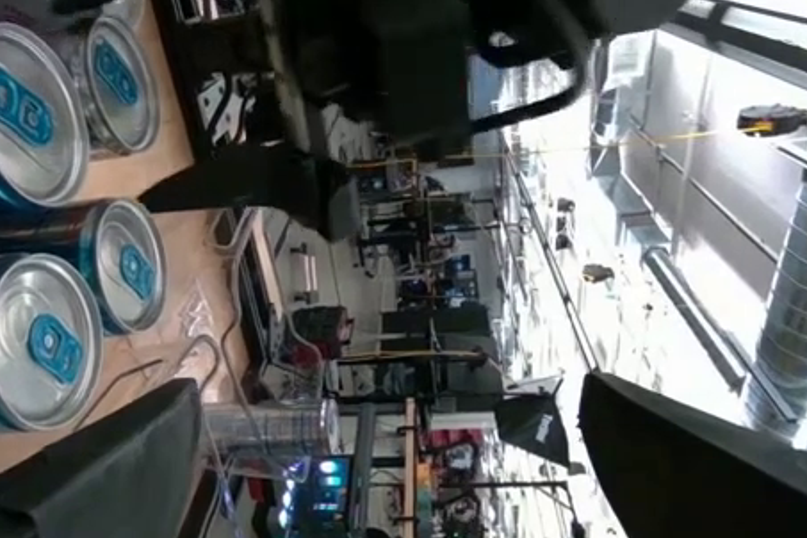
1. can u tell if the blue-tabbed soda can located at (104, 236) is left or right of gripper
left
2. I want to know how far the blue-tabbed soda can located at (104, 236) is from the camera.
20.7 cm
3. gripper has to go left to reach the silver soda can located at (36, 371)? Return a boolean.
true
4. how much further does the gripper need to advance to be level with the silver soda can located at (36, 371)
5.4 cm
